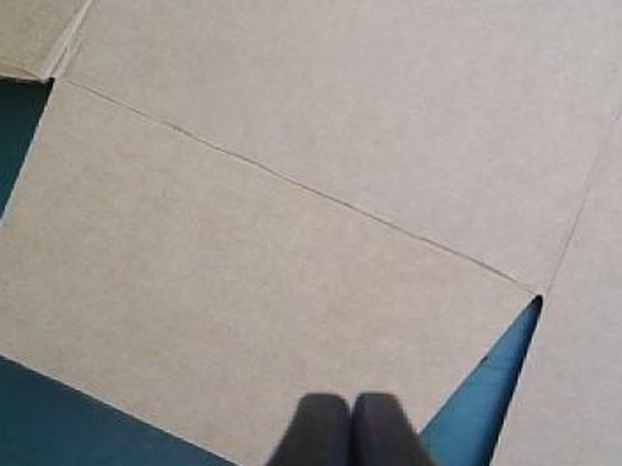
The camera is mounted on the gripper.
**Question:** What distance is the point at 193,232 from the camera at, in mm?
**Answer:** It's 268 mm away.

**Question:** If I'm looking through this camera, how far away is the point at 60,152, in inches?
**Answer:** 11 in, roughly.

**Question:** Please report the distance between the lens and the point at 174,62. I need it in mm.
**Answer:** Approximately 282 mm.

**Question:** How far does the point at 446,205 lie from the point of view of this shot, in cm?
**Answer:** Its depth is about 27 cm.

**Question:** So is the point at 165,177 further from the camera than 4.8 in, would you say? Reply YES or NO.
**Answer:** YES

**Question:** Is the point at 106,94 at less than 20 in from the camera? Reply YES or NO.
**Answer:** YES

